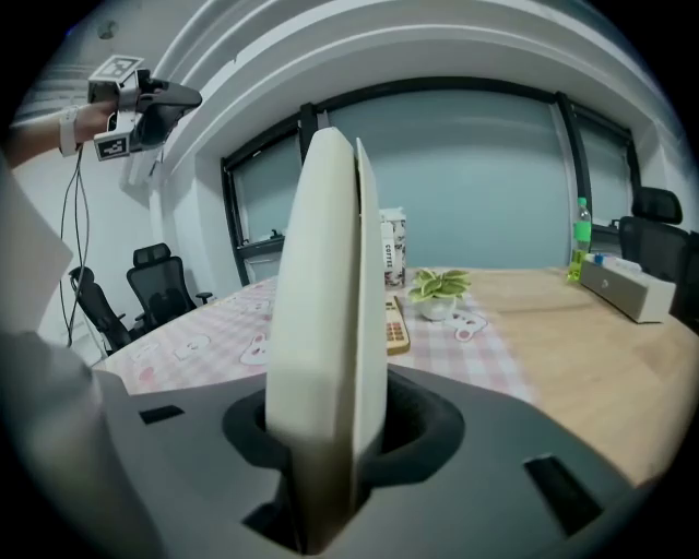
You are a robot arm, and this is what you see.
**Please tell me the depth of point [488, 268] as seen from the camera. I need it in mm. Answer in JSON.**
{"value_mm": 782}

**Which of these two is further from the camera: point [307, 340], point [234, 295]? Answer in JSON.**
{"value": "point [234, 295]"}

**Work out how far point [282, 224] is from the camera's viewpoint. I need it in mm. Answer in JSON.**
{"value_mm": 1171}

